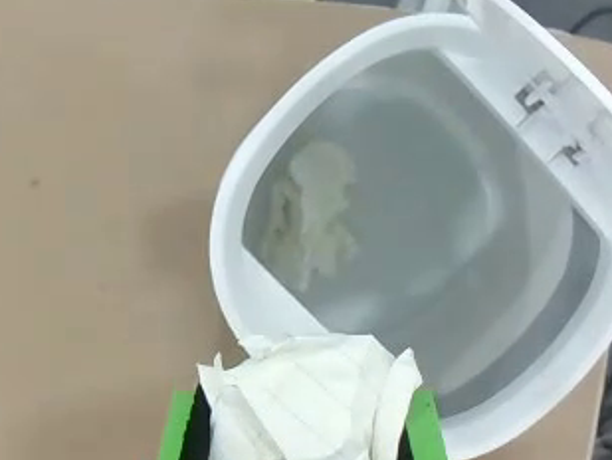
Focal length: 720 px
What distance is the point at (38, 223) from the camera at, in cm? 33.8
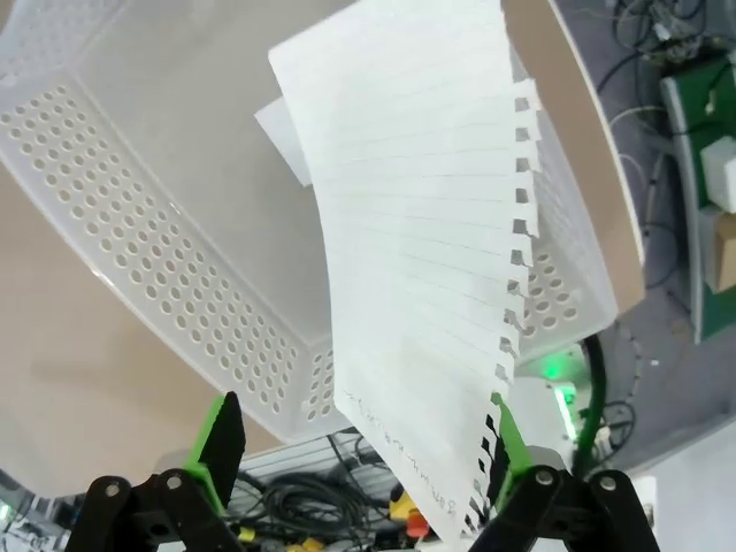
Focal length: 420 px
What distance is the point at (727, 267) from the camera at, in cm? 84.1
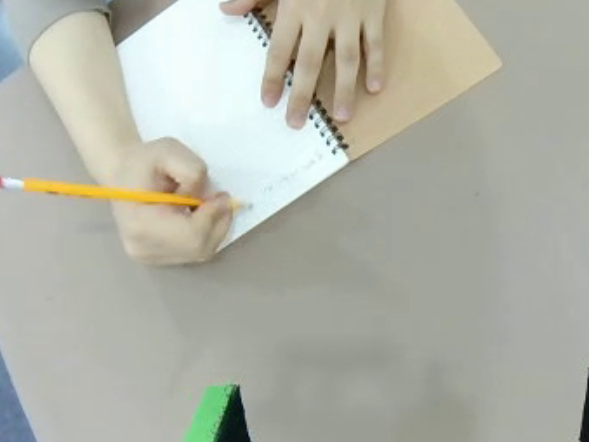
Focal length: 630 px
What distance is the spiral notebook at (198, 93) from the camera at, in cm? 50.0
